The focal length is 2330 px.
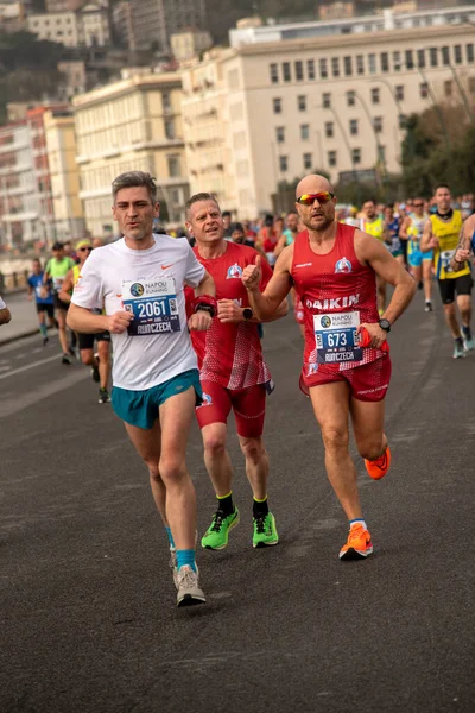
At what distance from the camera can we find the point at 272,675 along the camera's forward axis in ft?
26.8

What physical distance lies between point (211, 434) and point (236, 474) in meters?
3.90

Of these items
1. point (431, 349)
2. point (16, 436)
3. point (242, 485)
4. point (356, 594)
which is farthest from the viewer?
point (431, 349)

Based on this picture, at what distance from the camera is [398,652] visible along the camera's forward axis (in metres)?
8.35

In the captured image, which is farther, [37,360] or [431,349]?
[37,360]

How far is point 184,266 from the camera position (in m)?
10.5

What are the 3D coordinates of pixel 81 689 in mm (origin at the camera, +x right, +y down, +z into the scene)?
(-547, 1167, 8172)

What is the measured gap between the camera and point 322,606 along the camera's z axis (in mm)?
9596

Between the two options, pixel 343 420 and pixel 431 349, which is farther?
pixel 431 349

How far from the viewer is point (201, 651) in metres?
8.78

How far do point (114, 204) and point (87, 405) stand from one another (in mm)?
14500

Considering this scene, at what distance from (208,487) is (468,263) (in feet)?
37.1

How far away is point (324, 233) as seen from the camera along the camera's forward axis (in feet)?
37.1

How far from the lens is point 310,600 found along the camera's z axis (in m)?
9.79

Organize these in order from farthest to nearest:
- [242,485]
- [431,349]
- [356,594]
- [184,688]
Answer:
[431,349] → [242,485] → [356,594] → [184,688]

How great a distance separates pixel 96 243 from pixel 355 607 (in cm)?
3432

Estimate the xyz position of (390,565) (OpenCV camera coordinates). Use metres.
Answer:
(0.69, 0.95, 10.62)

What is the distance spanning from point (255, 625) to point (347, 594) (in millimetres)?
716

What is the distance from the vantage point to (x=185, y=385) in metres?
10.3

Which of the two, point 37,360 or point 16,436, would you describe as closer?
point 16,436

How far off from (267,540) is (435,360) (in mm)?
14044

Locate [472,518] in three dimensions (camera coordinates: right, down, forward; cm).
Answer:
(121, 83, 1201)

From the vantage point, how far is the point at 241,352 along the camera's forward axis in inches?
471
